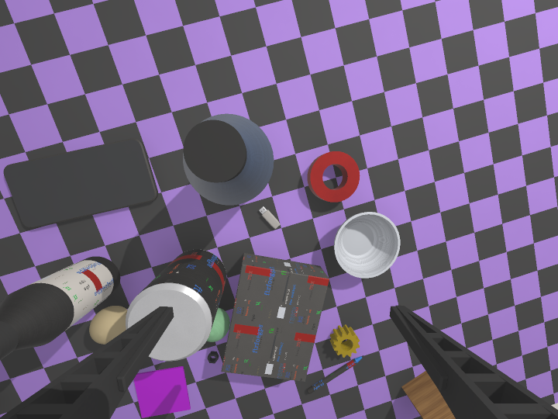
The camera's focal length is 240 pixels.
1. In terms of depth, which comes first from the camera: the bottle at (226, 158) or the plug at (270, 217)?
bottle
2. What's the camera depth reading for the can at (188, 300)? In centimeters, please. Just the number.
20.9
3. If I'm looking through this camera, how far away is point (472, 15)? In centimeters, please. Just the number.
30.7
